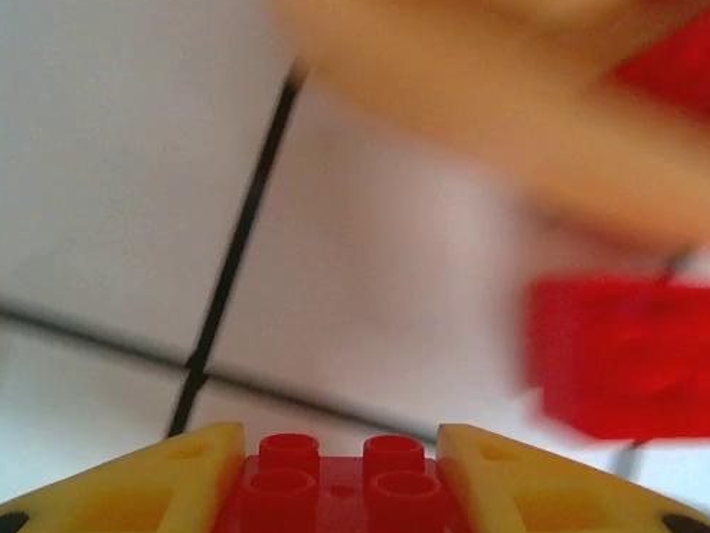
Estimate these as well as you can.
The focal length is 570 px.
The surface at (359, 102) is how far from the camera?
4.9 in
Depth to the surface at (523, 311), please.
5.2 in
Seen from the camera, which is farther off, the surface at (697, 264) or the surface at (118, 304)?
the surface at (697, 264)
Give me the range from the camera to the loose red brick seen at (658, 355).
4.5 in
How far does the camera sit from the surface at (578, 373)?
4.4 in
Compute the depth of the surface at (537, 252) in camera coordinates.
5.2 in
